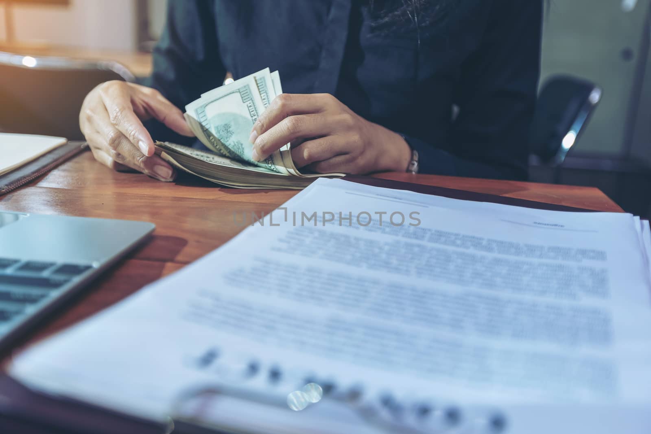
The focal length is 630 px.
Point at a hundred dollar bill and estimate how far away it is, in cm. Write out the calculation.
Position in the image: (232, 120)
Opposite edges: (210, 90), (285, 173)
Apparent size = sqrt((285 - 210)**2 + (173 - 90)**2) = 112 px
Real size ~ 9.9 cm
Distance = focal length * real size / apparent size = 630 * 9.9 / 112 = 55.7 cm
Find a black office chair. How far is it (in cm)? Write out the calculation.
Position in the image: (560, 118)
Opposite edges: (538, 164), (580, 79)
Apparent size = sqrt((580 - 538)**2 + (164 - 79)**2) = 95 px
Real size ~ 20.3 cm
Distance = focal length * real size / apparent size = 630 * 20.3 / 95 = 134.6 cm
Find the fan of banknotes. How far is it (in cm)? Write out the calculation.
Position in the image: (232, 138)
Opposite edges: (190, 103), (302, 187)
Apparent size = sqrt((302 - 190)**2 + (187 - 103)**2) = 140 px
Real size ~ 12.4 cm
Distance = focal length * real size / apparent size = 630 * 12.4 / 140 = 55.8 cm
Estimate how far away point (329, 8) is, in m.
0.69
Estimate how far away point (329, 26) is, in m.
0.69
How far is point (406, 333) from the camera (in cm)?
30.4
